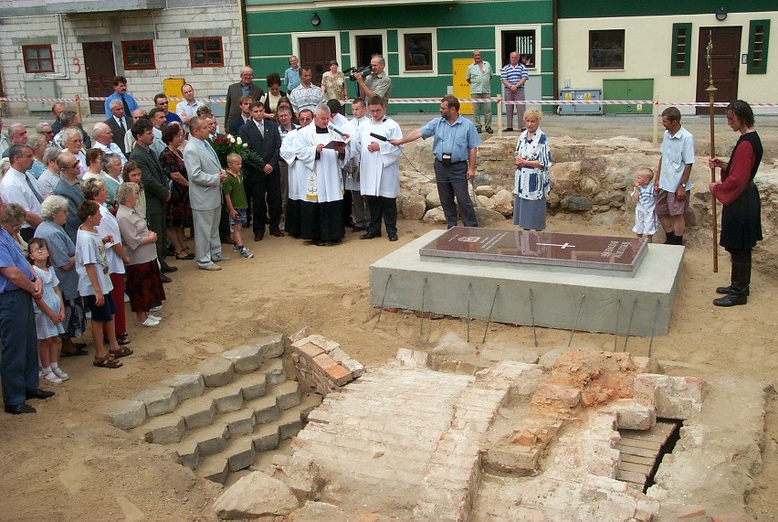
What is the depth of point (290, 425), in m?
7.29
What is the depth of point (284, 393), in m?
7.56
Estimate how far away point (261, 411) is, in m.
7.29
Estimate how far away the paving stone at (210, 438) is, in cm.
670.3
